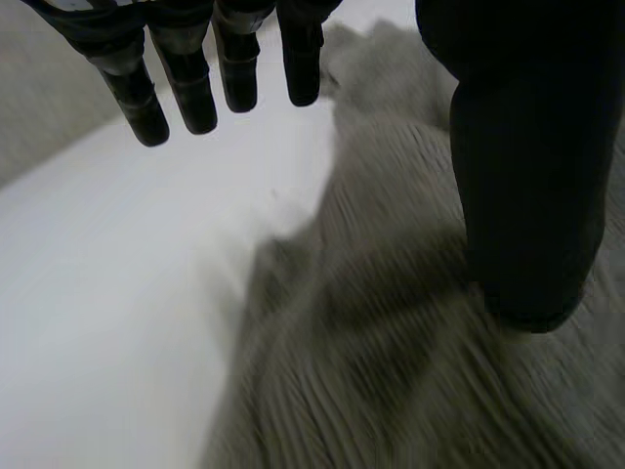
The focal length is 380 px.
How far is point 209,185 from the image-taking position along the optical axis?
37.8cm

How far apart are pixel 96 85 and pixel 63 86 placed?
48mm

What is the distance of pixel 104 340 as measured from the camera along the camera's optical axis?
29.7cm

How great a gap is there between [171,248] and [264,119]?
18.3 centimetres

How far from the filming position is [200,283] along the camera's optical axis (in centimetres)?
30.9

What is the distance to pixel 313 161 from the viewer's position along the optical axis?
0.346m

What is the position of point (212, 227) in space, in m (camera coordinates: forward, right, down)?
(0.338, -0.089, -0.009)

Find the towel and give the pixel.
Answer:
(391, 371)

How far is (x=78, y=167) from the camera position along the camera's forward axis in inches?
22.17

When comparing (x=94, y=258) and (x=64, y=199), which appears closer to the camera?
(x=94, y=258)

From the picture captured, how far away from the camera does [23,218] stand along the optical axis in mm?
503

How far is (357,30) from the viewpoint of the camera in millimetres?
512

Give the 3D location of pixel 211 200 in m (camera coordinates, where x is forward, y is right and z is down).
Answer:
(0.359, -0.096, -0.035)

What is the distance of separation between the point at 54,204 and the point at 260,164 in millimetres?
313

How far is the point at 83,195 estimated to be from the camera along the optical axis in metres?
0.477

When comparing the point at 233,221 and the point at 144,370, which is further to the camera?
the point at 233,221

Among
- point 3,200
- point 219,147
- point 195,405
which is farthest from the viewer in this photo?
point 3,200

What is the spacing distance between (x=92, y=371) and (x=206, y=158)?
0.234m
